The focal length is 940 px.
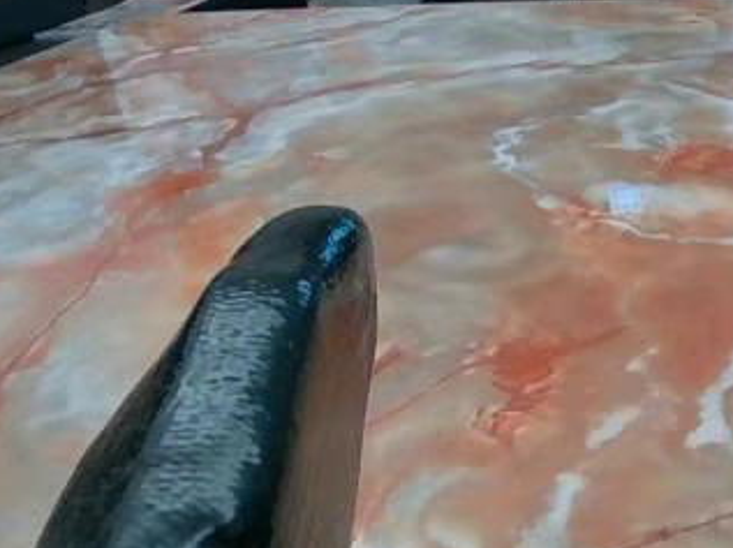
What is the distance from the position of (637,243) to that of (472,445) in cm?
13.4

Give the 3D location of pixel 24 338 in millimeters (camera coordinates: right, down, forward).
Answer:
(-130, 25, 376)

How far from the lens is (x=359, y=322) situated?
9.0cm

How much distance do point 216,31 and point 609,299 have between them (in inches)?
23.26

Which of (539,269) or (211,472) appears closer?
(211,472)

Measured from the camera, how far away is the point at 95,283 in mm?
410

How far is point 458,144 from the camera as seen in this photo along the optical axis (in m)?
0.492

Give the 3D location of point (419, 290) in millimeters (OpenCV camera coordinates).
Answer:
(20, 6, 358)

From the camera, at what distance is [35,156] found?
1.943 feet

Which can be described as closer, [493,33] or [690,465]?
[690,465]

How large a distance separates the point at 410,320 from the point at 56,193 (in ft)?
0.868

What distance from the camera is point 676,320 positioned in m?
0.308

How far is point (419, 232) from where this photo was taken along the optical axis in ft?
1.322

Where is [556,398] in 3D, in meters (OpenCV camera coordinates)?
(0.057, 0.038, 0.281)

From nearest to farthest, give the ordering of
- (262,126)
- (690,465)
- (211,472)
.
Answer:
(211,472) < (690,465) < (262,126)

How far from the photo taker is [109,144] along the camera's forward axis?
58.7 centimetres

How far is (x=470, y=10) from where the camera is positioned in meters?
0.765

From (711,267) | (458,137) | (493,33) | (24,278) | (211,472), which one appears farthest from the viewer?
(493,33)

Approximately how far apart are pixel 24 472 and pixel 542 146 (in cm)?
28.6

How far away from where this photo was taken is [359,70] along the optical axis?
0.655m

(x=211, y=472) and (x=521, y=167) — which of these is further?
(x=521, y=167)

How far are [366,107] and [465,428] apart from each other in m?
0.333
